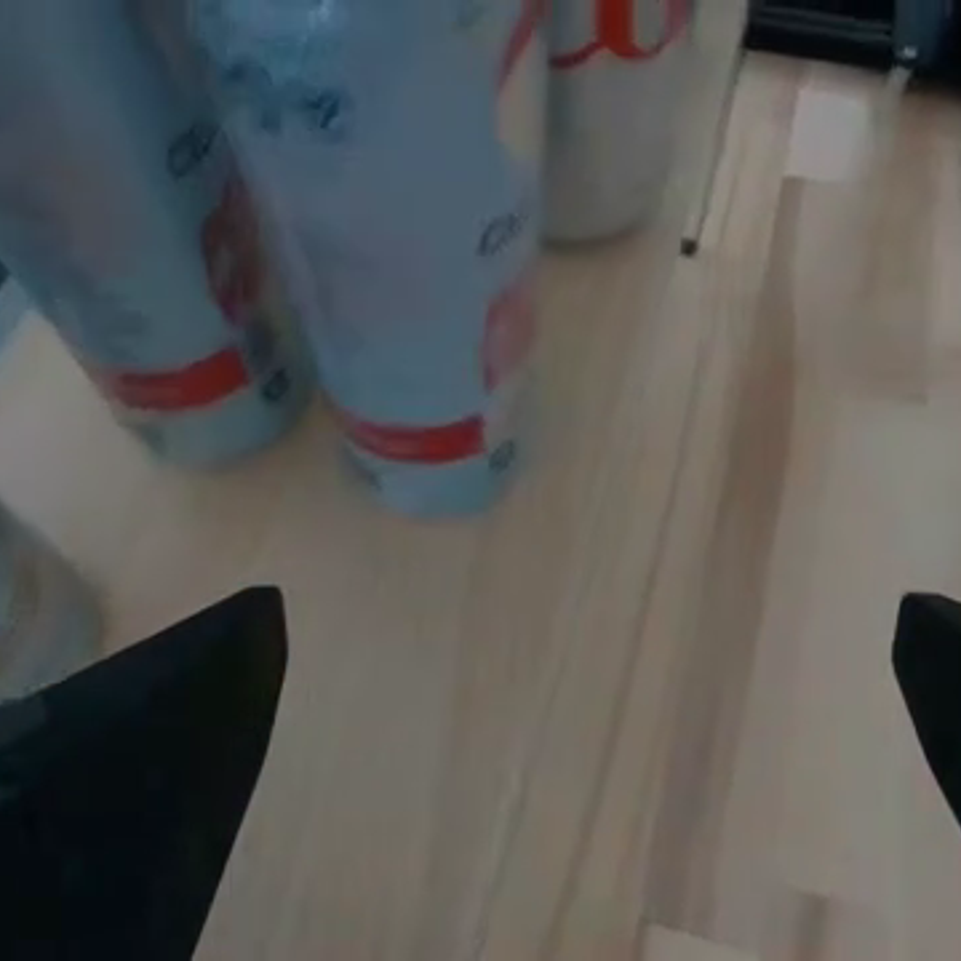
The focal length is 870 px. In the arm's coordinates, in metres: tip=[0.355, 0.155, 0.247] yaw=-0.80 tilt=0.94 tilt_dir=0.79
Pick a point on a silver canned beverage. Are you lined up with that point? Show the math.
Silver canned beverage: pixel (612, 81)
Going straight down, the gripper lands at: (591, 918)
Error right in the image ≈ 0.010 m
Error up in the image ≈ 0.177 m
Image right, in the arm's axes = (cos(yaw), sin(yaw)) = (cos(-0.80), sin(-0.80)) = (0.697, -0.717)
Image up, in the arm's axes = (-sin(yaw), cos(yaw)) = (0.717, 0.697)
Move = error right * image right + error up * image up = 0.010 * (0.697, -0.717) + 0.177 * (0.717, 0.697) = (0.134, 0.116) m
New position = tip + move = (0.355, 0.155) + (0.134, 0.116) = (0.489, 0.271) m
Length of the move = sqrt(0.134^2 + 0.116^2) = 0.177 m
Lined up (within 0.02 m)? 0.177 >= 0.02, so no
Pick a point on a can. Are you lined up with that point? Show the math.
Can: pixel (46, 97)
Going straight down, the gripper lands at: (591, 918)
Error right in the image ≈ -0.092 m
Error up in the image ≈ 0.092 m
Image right, in the arm's axes = (cos(yaw), sin(yaw)) = (cos(-0.80), sin(-0.80)) = (0.697, -0.717)
Image up, in the arm's axes = (-sin(yaw), cos(yaw)) = (0.717, 0.697)
Move = error right * image right + error up * image up = -0.092 * (0.697, -0.717) + 0.092 * (0.717, 0.697) = (0.002, 0.130) m
New position = tip + move = (0.355, 0.155) + (0.002, 0.130) = (0.357, 0.285) m
Length of the move = sqrt(0.002^2 + 0.130^2) = 0.130 m
Lined up (within 0.02 m)? 0.130 >= 0.02, so no
